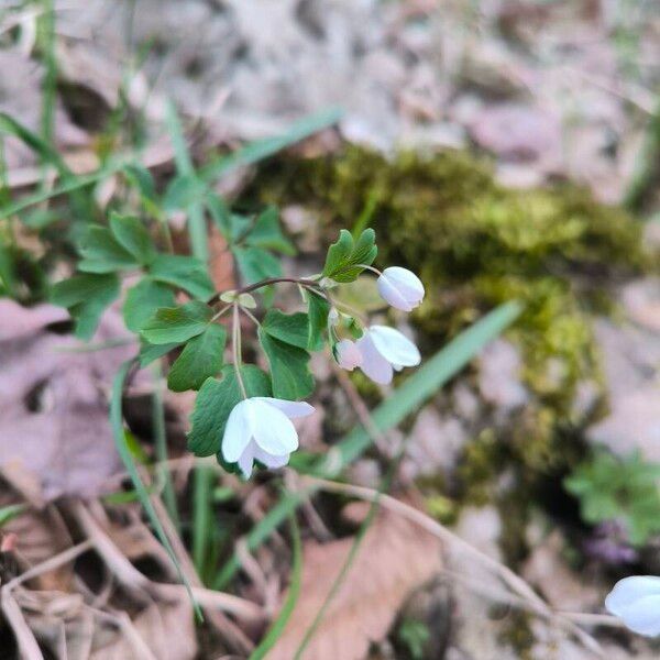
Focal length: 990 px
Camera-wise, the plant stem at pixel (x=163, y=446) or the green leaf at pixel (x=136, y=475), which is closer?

Closer: the green leaf

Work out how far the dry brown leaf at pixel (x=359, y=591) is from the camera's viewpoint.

About 9.6 in from the camera.

